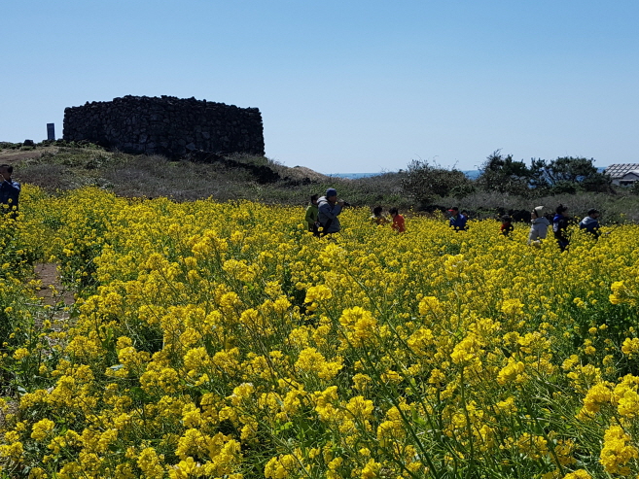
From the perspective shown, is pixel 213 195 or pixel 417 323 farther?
pixel 213 195

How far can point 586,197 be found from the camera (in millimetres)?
32774

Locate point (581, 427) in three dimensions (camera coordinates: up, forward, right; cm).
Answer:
(-67, 253, 93)

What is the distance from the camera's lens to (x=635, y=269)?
7.37m

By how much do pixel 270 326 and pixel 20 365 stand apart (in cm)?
306

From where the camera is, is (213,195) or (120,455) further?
(213,195)

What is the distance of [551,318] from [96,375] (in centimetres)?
375

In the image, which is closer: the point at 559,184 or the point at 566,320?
the point at 566,320

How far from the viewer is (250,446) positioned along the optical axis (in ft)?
13.2

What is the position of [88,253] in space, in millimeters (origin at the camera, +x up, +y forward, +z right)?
(-228, 12013, -3740)

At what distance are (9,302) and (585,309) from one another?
566 centimetres

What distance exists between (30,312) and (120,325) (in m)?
1.37

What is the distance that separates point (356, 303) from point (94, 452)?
1.85 meters

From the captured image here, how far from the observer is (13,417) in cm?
448

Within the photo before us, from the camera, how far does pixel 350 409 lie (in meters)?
2.66

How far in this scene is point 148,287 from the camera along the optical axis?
557 cm

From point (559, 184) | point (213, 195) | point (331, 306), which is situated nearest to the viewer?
point (331, 306)

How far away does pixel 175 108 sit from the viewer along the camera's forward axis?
127 feet

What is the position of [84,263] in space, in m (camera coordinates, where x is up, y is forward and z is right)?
(-0.37, 11.06, -3.50)

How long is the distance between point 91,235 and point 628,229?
1379cm

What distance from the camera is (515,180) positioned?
118 feet

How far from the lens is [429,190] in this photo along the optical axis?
32.0 m

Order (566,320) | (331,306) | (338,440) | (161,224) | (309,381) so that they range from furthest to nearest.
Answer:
(161,224), (566,320), (331,306), (309,381), (338,440)
